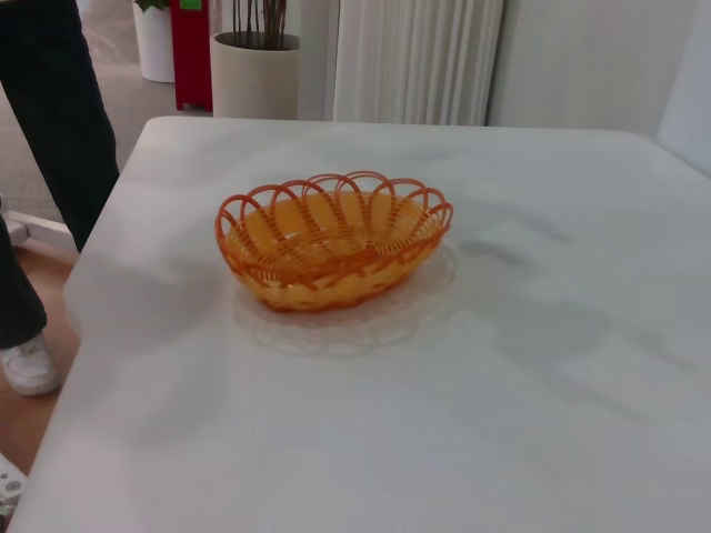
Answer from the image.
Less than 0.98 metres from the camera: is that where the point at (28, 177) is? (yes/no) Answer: no
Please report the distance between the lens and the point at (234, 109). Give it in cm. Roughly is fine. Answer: Roughly 238 centimetres from the viewpoint.
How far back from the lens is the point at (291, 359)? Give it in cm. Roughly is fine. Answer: I'd say 39 centimetres.
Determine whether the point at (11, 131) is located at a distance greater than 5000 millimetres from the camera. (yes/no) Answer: no
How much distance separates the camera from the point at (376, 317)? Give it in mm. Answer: 436 millimetres.
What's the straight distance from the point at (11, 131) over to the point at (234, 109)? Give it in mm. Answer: Around 1050 millimetres.
